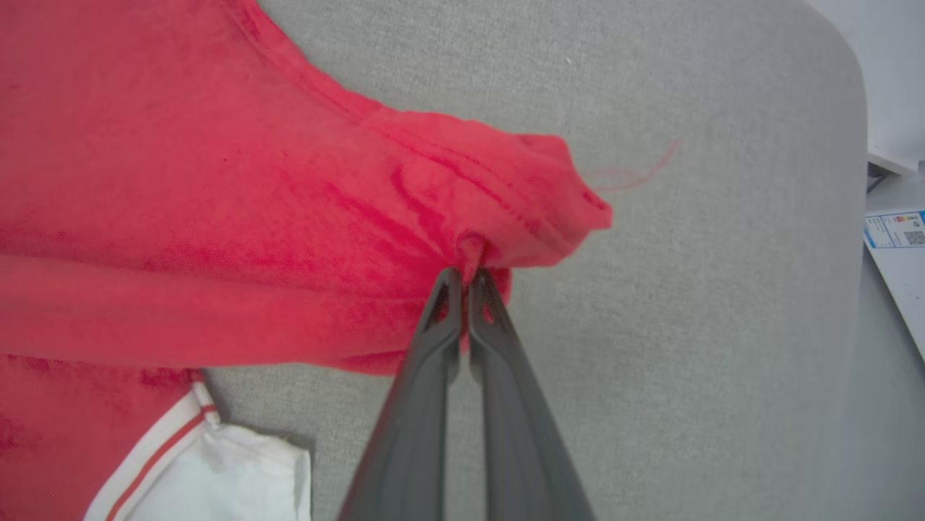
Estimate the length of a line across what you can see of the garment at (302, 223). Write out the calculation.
Physical span ≈ 14.7 cm
Edge pixels: (298, 360), (307, 62)
Span in the image = √((307 - 298)² + (360 - 62)²) = 298 px
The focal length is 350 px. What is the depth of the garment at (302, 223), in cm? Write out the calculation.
Depth = focal length × physical span / span in the image = 350 × 14.7 / 298 = 17.3 cm
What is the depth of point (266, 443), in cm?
16.3
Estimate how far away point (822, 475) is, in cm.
21.7
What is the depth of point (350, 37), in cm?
18.4
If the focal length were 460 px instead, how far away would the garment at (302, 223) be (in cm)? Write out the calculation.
Depth = focal length × physical span / span in the image = 460 × 14.7 / 298 = 22.7 cm
